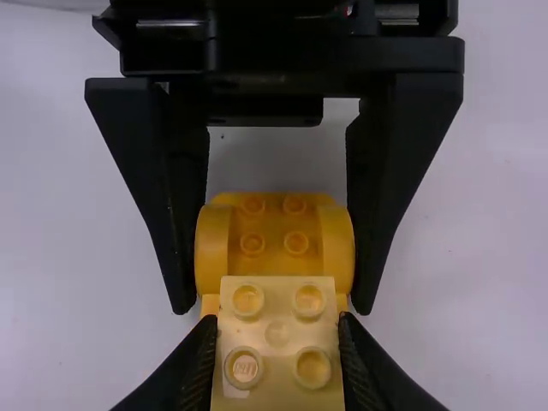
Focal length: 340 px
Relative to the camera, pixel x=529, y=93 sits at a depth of 7.6 in.
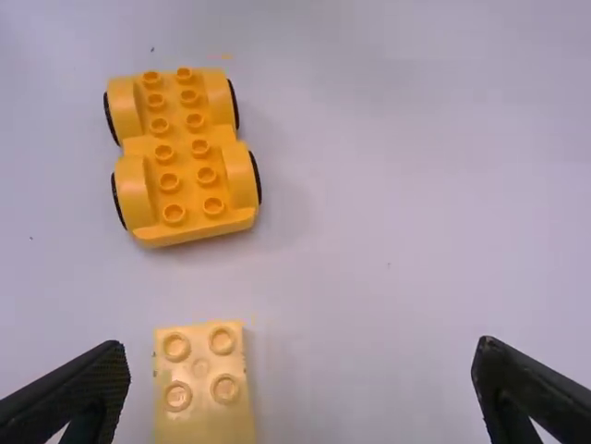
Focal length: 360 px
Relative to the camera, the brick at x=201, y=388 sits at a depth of 4.9 in.
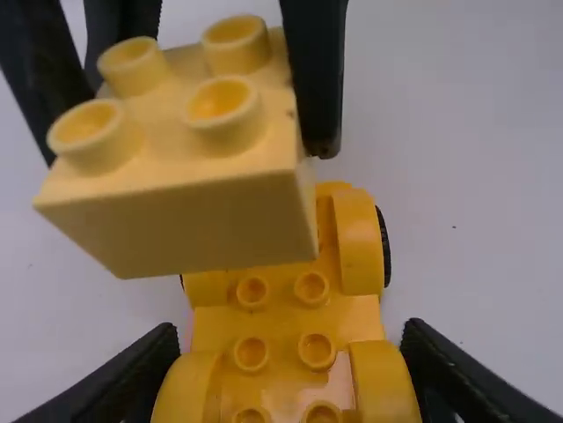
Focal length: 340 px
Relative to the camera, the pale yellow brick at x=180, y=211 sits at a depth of 1.7 in.
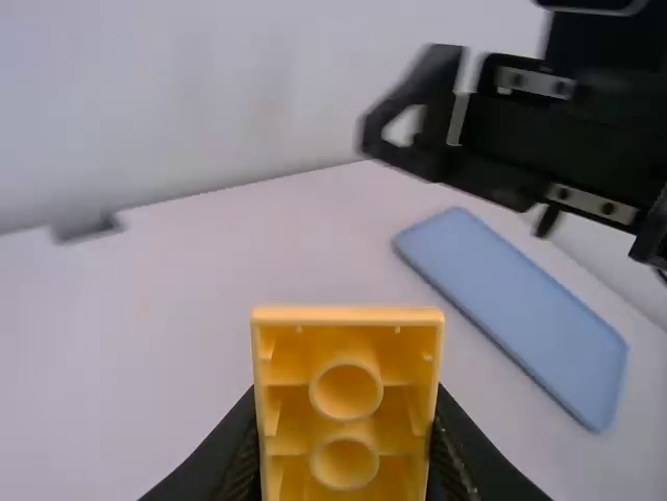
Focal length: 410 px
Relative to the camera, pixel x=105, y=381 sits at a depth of 12.5 in.
